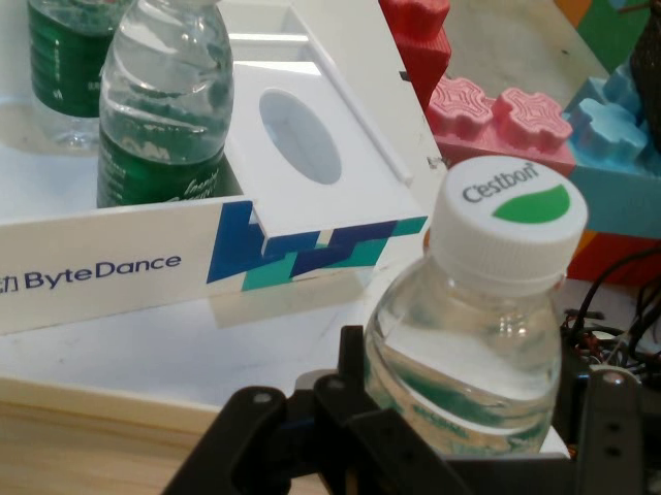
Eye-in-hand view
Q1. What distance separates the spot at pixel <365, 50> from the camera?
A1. 61.4cm

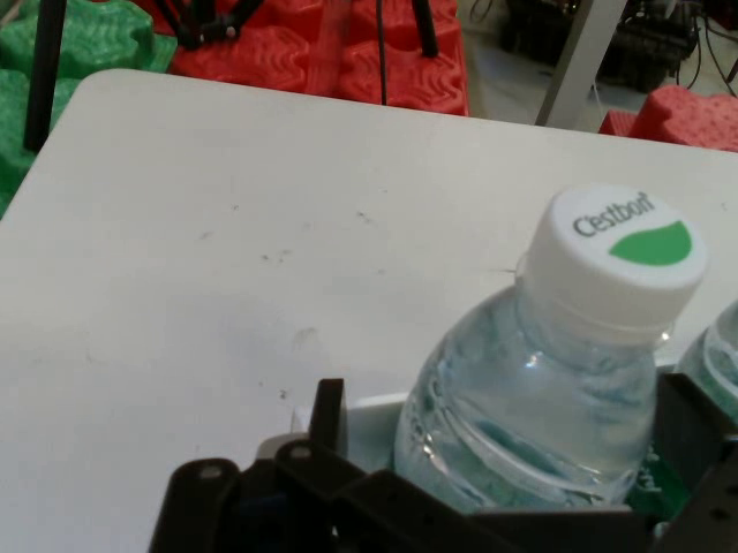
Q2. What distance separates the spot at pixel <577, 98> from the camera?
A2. 110.6cm

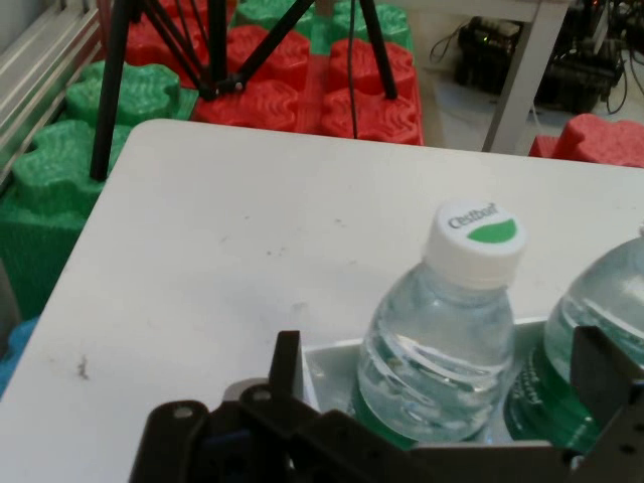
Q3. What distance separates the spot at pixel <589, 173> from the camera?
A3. 58.7cm

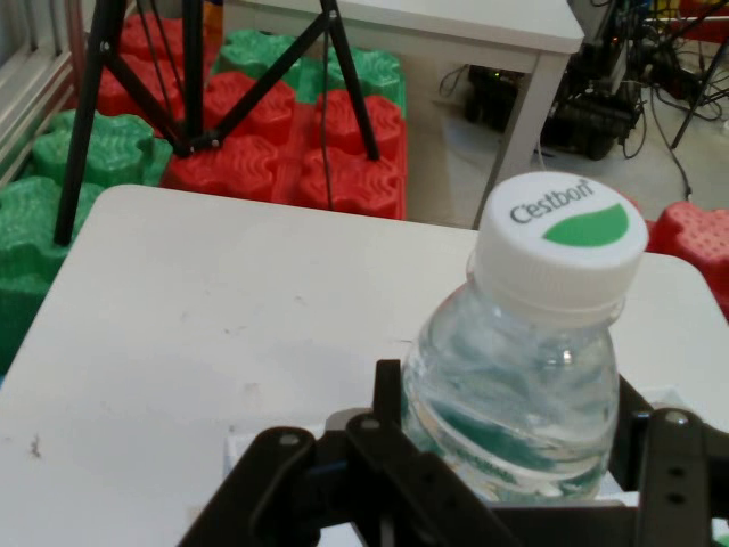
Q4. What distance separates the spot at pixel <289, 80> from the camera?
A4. 103.1cm

